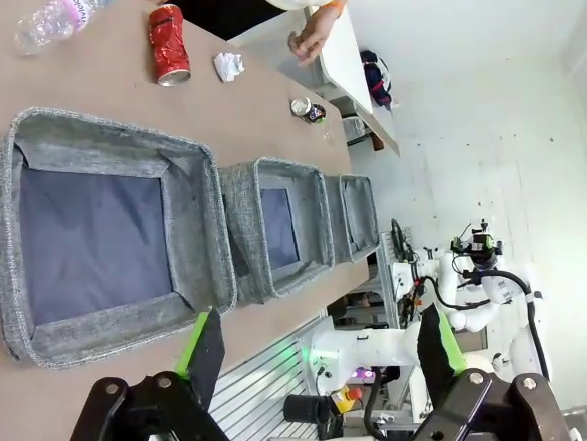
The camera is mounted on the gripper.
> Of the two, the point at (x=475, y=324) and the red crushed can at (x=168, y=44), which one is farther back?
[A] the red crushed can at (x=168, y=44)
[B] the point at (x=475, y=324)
B
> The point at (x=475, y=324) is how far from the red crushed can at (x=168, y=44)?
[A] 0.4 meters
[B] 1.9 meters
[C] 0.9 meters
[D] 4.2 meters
B
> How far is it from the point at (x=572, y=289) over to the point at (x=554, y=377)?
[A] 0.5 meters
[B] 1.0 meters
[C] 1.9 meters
B
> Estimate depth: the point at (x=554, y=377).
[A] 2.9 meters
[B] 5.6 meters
A
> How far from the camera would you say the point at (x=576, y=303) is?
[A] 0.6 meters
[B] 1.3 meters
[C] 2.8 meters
C
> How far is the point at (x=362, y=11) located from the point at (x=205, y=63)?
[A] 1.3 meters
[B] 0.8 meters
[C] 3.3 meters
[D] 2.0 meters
D
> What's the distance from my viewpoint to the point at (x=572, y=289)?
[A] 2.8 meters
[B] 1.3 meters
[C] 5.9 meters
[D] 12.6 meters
A
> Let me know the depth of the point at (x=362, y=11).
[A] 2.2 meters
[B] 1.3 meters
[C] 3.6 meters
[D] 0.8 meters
A
